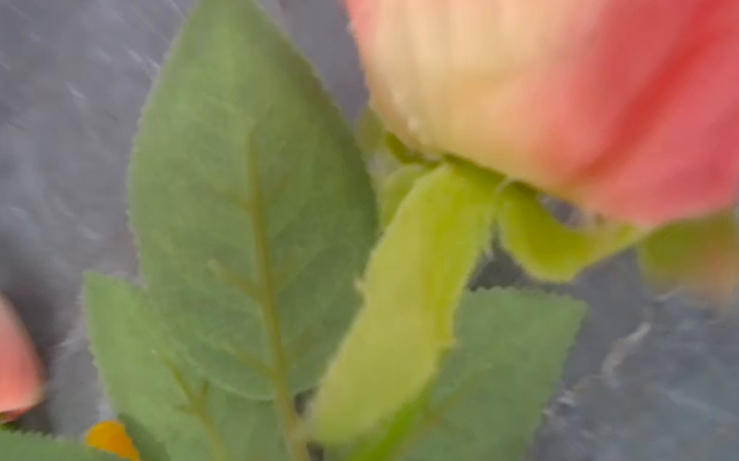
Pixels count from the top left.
Q1. Work out how far the point at 693,296 is from the camera's viewpoint.
A1. Its depth is about 10.8cm.

Q2. For the point at 41,307 and the point at 552,398, whose distance to the camera is larger?
A2. Looks like the point at 41,307.

Q3. what is distance of the point at 638,449 to the camera
A3. Depth: 10.8cm.

Q4. I want to know how far the point at 629,386 is from the camera.
A4. About 10.9cm.

Q5. Estimate the distance from the camera to the point at 62,89.
A5. The camera is 14.8cm from the point at 62,89.

Q6. How far does the point at 28,353 lie from the point of view of this shot?
A6. The point at 28,353 sits about 12.9cm away.

